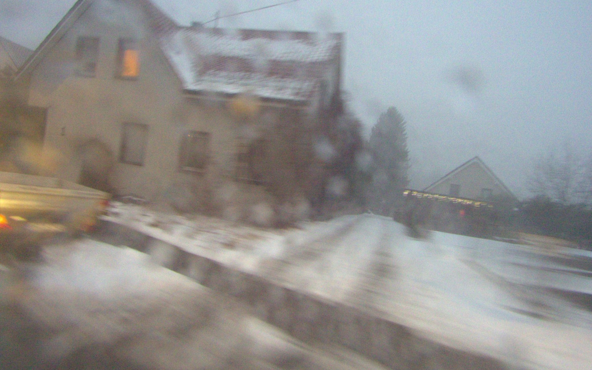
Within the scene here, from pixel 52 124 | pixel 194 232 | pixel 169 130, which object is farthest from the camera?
pixel 52 124

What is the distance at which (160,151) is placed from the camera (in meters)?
11.1

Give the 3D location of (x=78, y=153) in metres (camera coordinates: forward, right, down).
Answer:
(11.98, -8.61, -1.52)

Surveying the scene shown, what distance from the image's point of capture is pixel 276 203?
9.63m

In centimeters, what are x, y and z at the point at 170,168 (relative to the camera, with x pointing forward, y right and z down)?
(1100, -460, -87)

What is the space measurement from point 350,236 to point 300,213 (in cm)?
251

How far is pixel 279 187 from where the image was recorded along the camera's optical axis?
370 inches

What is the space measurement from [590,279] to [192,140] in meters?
12.9

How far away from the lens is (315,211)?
1407 centimetres

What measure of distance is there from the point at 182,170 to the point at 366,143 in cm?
886

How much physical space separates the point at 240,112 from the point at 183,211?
193 inches

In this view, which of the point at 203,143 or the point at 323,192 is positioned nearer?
the point at 203,143

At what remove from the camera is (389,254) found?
308 inches

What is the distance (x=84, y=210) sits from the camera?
5578 millimetres

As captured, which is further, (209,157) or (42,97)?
(42,97)

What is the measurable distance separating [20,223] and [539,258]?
7.59 meters

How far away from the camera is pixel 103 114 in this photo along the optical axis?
11706 mm

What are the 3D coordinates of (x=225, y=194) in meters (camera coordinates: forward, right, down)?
(10.48, -2.48, 0.04)

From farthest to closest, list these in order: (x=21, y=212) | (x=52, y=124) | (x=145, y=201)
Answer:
(x=52, y=124)
(x=145, y=201)
(x=21, y=212)

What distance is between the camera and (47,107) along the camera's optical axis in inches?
486

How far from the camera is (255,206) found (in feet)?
33.1

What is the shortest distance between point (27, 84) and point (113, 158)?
556 cm

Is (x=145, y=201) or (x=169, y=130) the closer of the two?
(x=145, y=201)
